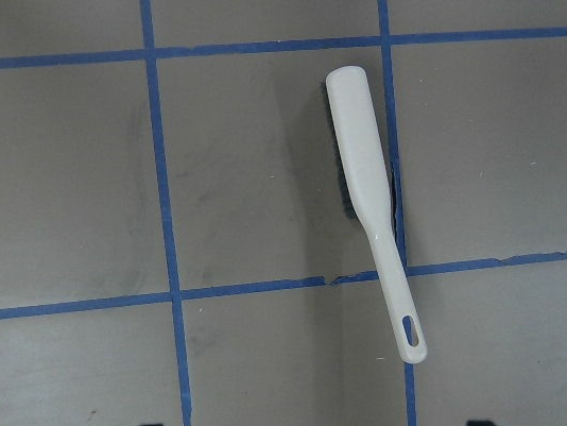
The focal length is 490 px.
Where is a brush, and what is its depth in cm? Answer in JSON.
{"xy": [353, 116], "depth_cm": 44.9}
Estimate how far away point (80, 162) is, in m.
0.476
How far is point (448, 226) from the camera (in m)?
0.523
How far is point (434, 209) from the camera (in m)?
0.520
